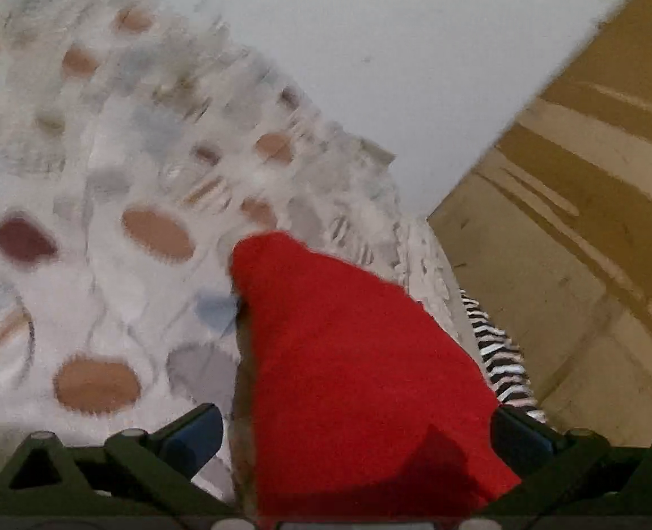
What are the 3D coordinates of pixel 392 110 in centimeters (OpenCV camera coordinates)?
(23.8, -58.6, 149.5)

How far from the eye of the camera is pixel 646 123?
0.96 m

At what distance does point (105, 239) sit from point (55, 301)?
7.5 cm

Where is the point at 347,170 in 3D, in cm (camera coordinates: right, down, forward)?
(3.7, -16.5, 72.5)

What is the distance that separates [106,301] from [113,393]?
60mm

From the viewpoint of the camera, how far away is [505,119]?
1549mm

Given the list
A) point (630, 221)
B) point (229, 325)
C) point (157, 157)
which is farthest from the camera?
point (630, 221)

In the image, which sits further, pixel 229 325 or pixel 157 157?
pixel 157 157

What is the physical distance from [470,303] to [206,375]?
0.78 m

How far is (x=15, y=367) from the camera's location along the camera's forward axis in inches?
6.14

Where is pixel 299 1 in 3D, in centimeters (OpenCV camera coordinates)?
(-10.9, -92.1, 125.9)

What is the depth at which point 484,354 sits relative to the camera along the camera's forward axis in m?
0.75

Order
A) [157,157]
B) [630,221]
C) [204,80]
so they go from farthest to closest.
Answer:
1. [630,221]
2. [204,80]
3. [157,157]

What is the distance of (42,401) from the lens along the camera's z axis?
15.6 cm

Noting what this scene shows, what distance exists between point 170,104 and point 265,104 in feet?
0.54

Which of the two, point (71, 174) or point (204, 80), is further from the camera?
point (204, 80)

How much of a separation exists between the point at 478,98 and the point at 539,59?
0.34 metres

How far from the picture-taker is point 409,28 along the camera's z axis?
1344mm

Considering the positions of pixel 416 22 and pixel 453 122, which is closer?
pixel 416 22

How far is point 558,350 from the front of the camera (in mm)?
919

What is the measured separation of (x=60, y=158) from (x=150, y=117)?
17.5 centimetres

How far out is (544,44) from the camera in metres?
1.39

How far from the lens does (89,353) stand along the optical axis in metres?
0.19
